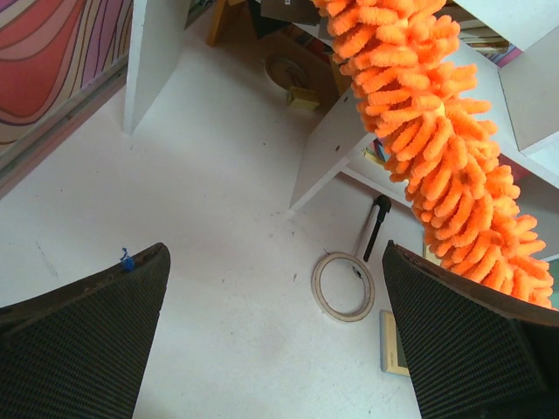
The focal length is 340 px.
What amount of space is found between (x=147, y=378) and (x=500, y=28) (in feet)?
1.702

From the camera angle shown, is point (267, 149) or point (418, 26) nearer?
point (418, 26)

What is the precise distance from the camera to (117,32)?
50.6 cm

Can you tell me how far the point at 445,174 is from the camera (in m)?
0.212

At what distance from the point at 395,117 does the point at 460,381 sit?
160 mm

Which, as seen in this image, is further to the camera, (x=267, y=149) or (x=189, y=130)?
(x=267, y=149)

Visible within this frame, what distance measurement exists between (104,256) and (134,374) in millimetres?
288

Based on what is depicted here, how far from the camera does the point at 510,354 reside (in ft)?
0.215

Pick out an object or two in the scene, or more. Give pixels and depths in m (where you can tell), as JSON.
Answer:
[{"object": "duster", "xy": [441, 147], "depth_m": 0.207}, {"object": "tape ring", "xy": [344, 286]}]

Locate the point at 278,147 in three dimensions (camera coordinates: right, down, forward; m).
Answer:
(-0.003, -0.099, 0.545)

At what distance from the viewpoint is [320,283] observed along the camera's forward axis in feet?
1.503

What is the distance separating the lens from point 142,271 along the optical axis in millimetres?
120

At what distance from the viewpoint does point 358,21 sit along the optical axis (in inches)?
7.72

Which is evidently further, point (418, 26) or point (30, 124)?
point (30, 124)

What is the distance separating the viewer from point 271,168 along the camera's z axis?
20.42 inches

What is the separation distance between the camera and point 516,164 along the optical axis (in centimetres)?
55.8

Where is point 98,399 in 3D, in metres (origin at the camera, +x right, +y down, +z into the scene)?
(-0.049, 0.051, 0.092)

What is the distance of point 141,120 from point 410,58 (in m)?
0.373
